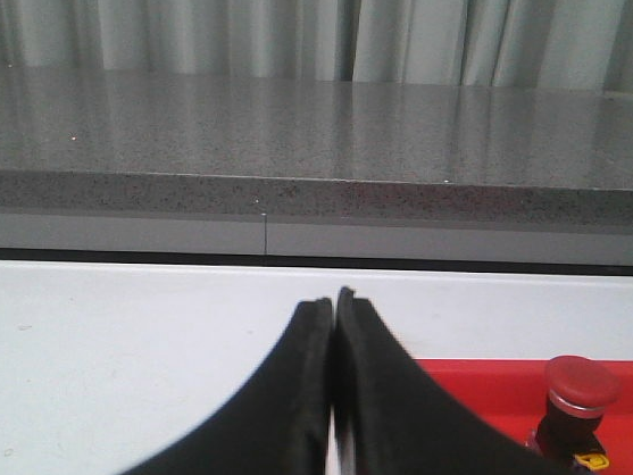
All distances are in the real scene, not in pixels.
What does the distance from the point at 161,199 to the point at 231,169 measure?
7.3 centimetres

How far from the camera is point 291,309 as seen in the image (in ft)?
1.68

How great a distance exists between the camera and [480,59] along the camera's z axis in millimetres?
1042

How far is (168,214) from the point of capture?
55.9 cm

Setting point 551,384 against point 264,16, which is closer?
point 551,384

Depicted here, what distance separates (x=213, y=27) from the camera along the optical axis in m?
1.04

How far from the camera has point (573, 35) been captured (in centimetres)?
102.7

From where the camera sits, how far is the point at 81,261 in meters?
0.59

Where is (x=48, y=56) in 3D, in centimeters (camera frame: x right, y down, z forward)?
(-50.8, -34.4, 106.4)

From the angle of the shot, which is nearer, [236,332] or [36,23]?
[236,332]

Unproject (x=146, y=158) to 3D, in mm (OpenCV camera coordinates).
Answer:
(-177, -82, 583)

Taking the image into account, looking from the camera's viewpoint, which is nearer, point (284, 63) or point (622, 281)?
point (622, 281)

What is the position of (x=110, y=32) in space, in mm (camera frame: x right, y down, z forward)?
(-380, -380, 1031)

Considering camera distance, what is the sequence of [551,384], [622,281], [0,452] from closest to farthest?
1. [551,384]
2. [0,452]
3. [622,281]

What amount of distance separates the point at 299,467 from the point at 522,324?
0.47 m

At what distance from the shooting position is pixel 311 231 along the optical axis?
1.882 feet

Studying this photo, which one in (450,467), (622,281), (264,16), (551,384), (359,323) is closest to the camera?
(450,467)

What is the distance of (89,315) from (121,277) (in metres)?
0.07

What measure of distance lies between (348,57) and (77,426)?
2.808 feet

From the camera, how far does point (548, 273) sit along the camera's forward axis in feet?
1.94

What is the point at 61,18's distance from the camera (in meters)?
1.05

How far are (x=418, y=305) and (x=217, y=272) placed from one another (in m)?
0.20

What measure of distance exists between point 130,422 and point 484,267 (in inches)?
14.83
